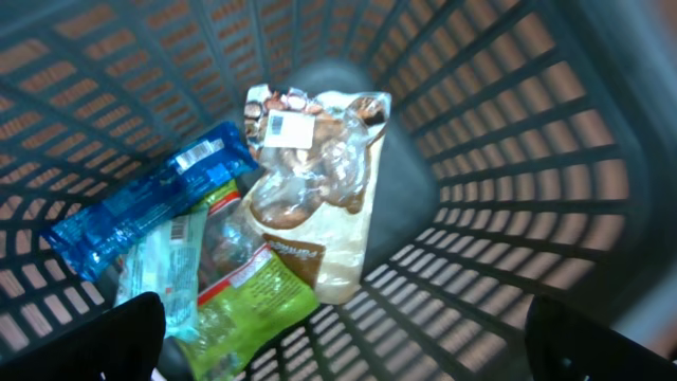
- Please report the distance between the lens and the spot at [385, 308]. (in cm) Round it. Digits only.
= 30
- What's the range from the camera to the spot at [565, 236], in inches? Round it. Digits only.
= 9
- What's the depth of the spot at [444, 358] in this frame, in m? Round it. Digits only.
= 0.21
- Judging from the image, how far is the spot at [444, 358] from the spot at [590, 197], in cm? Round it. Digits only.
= 14
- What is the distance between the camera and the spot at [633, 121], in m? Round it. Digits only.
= 0.19
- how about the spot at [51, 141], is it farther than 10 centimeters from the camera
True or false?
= True.
